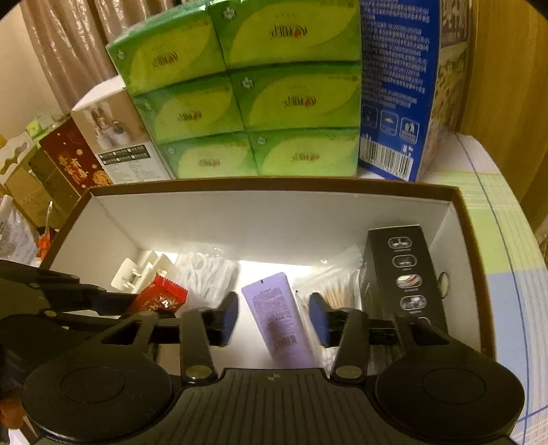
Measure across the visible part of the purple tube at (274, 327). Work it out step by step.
True size ≈ 3.7 cm
Edge pixels: (260, 333), (300, 318)
Size in the image = √((300 − 260)² + (333 − 318)²) = 43 px
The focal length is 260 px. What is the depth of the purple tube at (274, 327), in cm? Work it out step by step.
Distance from the camera = focal length × true size ÷ size in the image = 260 × 3.7 ÷ 43 = 22.4 cm
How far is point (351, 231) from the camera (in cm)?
19.4
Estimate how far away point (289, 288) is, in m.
0.239
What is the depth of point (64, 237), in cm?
19.4
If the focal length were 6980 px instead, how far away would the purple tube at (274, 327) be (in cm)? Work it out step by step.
Distance from the camera = focal length × true size ÷ size in the image = 6980 × 3.7 ÷ 43 = 600.6 cm
